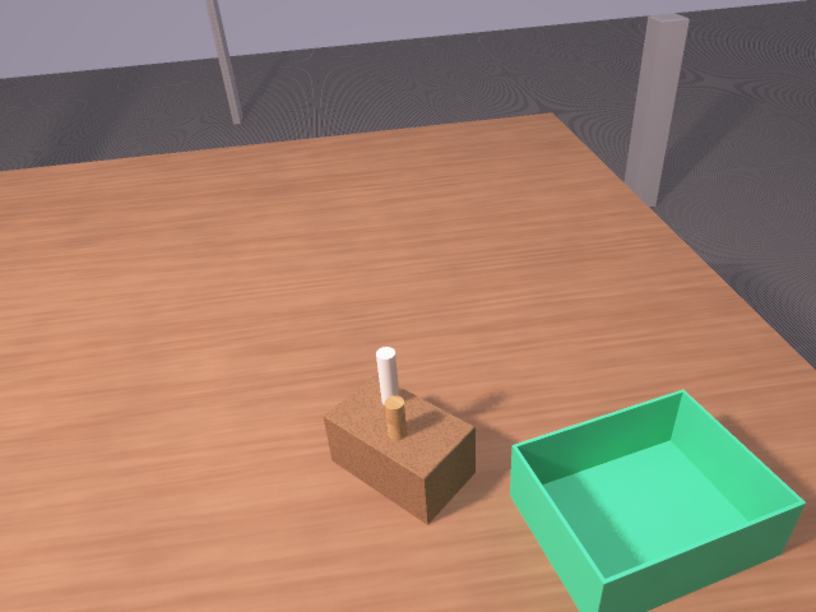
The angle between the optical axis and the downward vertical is 55 degrees.
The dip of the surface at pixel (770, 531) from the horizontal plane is 90 degrees.
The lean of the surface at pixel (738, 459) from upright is 0 degrees.
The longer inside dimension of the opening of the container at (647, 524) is 0.098 m.
